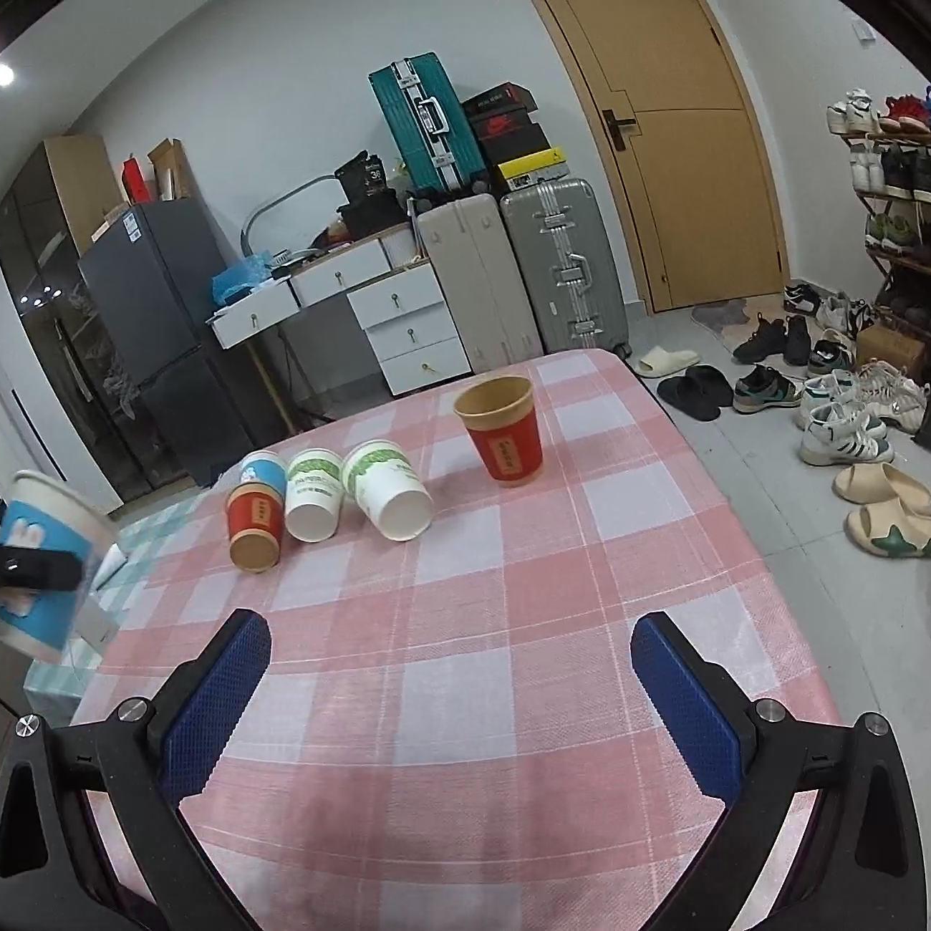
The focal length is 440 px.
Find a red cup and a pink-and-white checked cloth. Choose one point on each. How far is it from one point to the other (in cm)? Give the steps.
Red cup: pixel (500, 418), depth ≈ 35.5 cm
Pink-and-white checked cloth: pixel (452, 748), depth ≈ 22.4 cm
Offset in the image plane ≈ 21.1 cm
Depth offset = 35.5 - 22.4 = 13.1 cm
Total distance = sqrt(offset in the image plane^2 + depth offset^2) = sqrt(21.1^2 + 13.1^2) = 24.8 cm
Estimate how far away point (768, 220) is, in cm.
151.6
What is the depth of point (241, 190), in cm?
163.5
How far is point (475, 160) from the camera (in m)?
1.26
